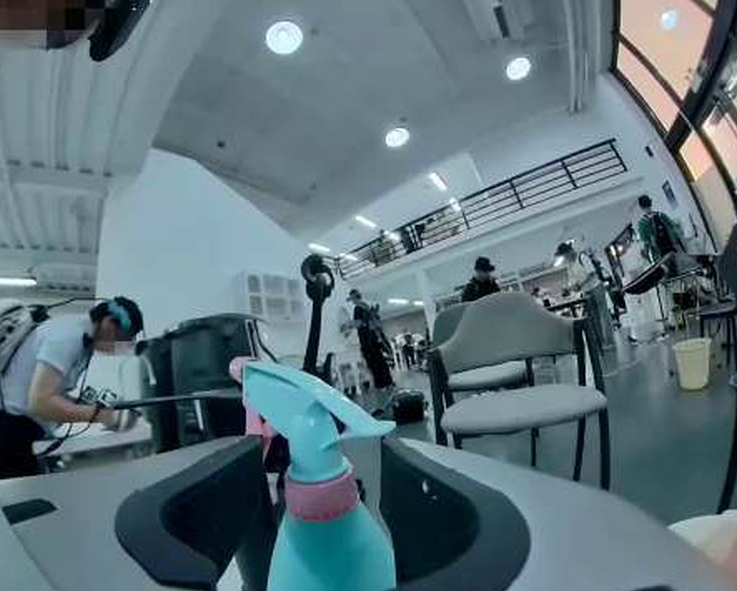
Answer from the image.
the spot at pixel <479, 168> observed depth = 5.89 m
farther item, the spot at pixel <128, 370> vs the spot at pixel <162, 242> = the spot at pixel <162, 242>
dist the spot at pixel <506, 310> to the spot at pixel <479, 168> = 6.29 m
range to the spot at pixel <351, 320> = 4.34 m
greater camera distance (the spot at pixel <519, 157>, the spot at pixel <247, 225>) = the spot at pixel <519, 157>
